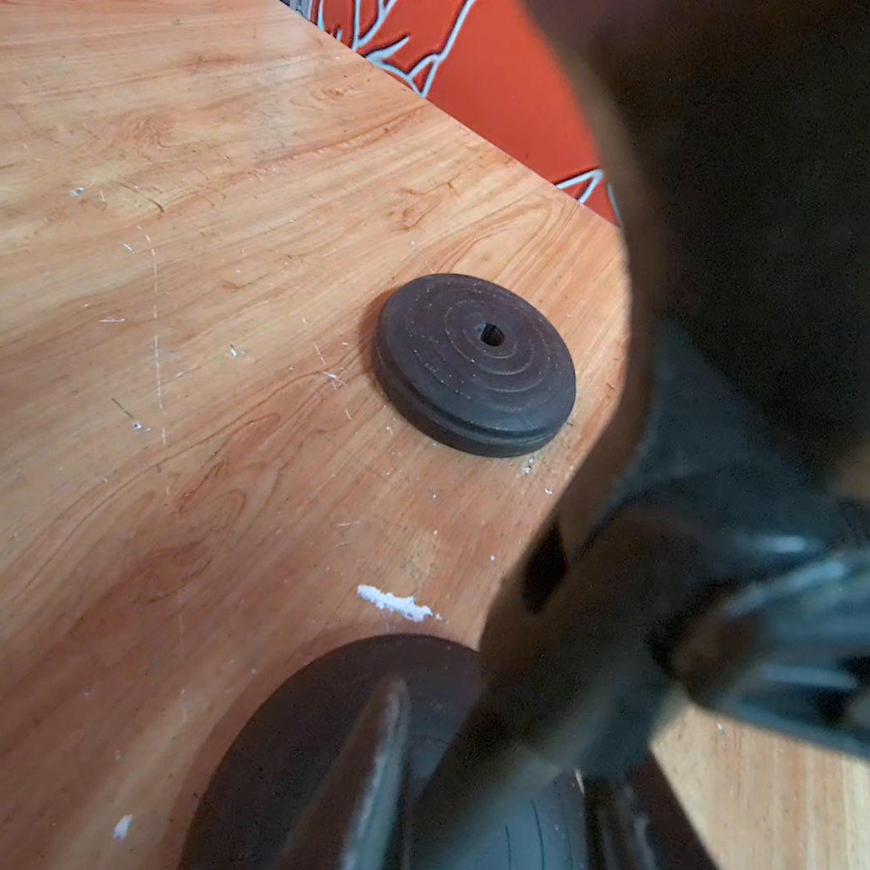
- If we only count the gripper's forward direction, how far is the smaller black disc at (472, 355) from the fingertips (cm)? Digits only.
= 19.0
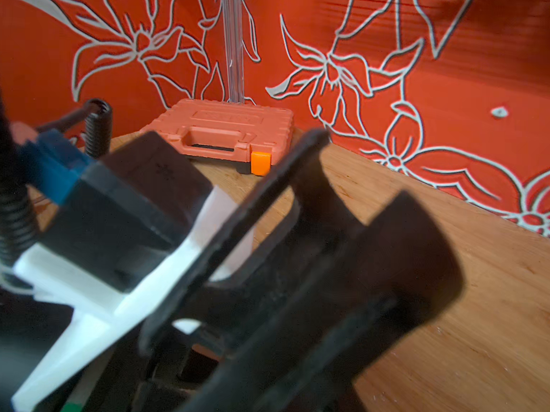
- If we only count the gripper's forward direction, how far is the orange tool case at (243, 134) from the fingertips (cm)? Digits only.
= 38.2
